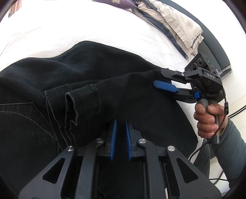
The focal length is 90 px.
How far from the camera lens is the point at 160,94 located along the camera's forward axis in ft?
0.65

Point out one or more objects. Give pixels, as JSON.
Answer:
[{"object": "stitched back pocket", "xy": [22, 116]}, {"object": "white sheet", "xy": [61, 27]}, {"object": "leg hems", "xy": [70, 107]}]

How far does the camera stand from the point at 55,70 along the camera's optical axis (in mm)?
117

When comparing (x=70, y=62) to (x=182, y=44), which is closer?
(x=70, y=62)

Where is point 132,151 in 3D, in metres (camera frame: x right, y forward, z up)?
(0.008, 0.069, -0.044)

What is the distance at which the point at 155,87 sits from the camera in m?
0.19

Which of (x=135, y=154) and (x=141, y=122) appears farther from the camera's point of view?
(x=141, y=122)

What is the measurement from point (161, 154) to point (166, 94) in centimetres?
16.3

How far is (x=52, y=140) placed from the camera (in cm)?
9.2

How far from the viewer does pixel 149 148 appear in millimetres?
67

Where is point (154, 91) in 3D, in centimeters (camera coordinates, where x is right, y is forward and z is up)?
(6.6, 19.1, 1.5)

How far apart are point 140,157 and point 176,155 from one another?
0.096 ft

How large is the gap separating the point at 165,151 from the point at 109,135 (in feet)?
0.18

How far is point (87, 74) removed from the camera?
142 mm

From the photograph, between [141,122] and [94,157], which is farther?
[141,122]

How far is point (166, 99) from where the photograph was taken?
0.662 ft

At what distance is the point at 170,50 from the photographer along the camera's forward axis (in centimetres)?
45.3

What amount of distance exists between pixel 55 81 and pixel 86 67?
0.06 m
